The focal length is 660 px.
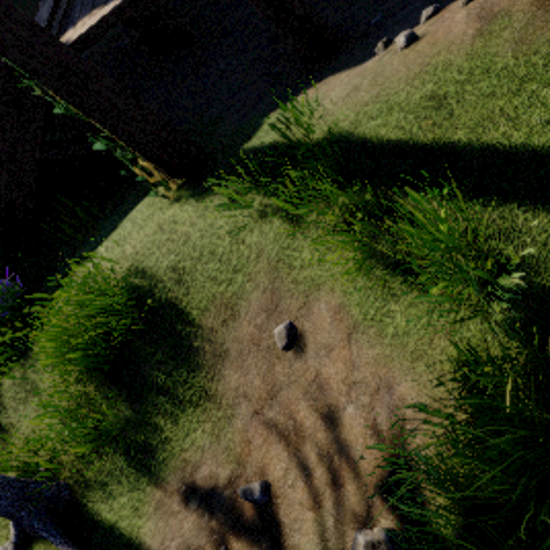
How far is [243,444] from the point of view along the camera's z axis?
540 centimetres

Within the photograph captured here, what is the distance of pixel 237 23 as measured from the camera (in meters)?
10.2

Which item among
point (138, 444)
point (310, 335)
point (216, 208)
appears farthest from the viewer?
point (138, 444)

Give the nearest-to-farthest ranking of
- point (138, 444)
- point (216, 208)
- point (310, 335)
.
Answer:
point (310, 335)
point (216, 208)
point (138, 444)

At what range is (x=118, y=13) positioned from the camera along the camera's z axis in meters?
7.08

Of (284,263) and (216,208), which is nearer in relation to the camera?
(284,263)

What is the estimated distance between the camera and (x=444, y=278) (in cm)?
394

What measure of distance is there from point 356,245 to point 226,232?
4.57ft

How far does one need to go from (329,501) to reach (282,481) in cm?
55

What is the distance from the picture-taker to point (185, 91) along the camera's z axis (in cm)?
946

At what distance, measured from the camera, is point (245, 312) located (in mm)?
5502

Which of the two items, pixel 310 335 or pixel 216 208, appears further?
pixel 216 208

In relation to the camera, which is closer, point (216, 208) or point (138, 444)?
point (216, 208)

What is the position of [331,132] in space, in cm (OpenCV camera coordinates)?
(46, -112, 513)

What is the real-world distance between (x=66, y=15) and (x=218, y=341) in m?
4.71

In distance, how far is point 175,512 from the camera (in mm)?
5666

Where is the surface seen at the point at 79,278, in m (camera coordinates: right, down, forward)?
(-1.69, 0.01, 6.52)

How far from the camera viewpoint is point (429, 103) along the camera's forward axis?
15.1ft

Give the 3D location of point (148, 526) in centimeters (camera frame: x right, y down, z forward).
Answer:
(-95, 203, 581)

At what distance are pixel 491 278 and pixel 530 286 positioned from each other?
0.24m

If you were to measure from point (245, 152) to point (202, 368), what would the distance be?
200 cm

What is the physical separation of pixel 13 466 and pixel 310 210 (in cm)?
382

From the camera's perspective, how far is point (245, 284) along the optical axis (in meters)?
5.54
